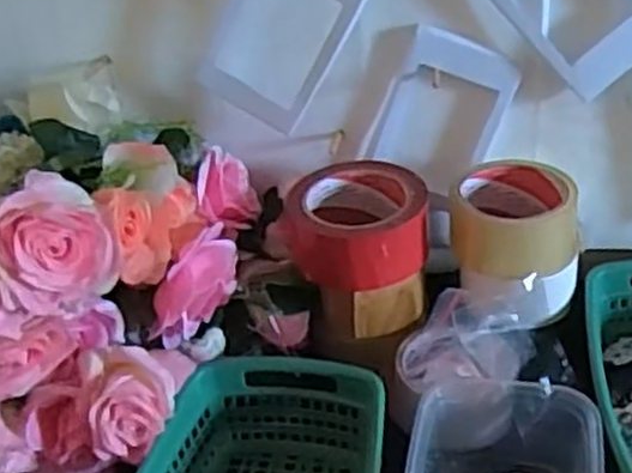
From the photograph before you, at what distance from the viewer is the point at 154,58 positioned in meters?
0.716

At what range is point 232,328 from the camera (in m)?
0.709

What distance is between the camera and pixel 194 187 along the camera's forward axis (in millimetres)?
661

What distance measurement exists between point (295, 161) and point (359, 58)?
11.0 cm

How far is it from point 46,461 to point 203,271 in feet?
0.536

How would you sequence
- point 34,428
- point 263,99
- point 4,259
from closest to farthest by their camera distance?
point 4,259 → point 34,428 → point 263,99

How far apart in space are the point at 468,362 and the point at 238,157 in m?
0.254

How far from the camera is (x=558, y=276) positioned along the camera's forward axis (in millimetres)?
667

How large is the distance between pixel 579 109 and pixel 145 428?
399 millimetres

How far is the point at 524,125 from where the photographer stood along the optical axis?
67.8 centimetres

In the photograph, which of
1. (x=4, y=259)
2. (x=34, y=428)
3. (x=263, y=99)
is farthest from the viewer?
(x=263, y=99)

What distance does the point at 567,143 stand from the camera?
26.99 inches

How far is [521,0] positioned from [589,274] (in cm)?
21.6

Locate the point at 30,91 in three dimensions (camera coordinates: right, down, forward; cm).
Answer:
(-21.9, -11.2, 68.4)

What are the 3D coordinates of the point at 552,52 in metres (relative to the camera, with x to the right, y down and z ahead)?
(0.176, -0.137, 0.633)

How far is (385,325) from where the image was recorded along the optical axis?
0.663 metres

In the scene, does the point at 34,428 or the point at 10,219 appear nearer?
the point at 10,219

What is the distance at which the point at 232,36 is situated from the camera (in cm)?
67.5

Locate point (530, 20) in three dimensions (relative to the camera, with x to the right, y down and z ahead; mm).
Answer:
(159, -160, 631)

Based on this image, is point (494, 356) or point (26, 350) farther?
point (494, 356)

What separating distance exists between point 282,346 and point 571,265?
0.236 meters

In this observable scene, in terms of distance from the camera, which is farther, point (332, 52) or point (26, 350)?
point (332, 52)

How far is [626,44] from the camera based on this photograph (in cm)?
62.1
